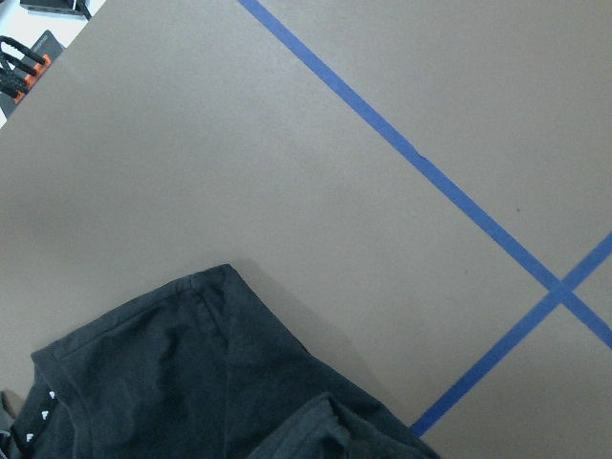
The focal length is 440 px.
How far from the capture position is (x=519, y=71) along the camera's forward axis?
30.8cm

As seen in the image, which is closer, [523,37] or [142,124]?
[523,37]

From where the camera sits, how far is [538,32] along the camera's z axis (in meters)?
0.306

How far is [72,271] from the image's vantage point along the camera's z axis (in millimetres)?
363

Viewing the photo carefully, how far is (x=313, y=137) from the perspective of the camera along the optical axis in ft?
1.088

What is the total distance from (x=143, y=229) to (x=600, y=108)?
1.129 ft

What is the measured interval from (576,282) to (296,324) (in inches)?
7.73

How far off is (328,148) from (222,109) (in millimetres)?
90

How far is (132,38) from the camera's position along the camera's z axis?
35.8 centimetres

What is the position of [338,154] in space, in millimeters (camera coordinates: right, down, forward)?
(24, -55, 328)

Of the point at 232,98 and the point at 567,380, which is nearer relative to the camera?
the point at 567,380

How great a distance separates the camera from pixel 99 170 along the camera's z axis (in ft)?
1.182

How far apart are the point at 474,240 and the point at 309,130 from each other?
14.4 cm

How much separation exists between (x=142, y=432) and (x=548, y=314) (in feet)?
1.030

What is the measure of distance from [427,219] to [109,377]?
0.277 meters

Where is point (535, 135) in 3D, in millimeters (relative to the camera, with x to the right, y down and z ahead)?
(159, -64, 305)

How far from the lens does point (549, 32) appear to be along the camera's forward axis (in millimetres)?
305

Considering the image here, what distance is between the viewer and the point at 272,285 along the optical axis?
1.100 ft

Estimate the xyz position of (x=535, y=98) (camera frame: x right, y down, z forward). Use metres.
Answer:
(0.159, -0.090, 0.306)

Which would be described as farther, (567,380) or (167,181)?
(167,181)

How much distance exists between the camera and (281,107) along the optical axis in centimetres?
33.6
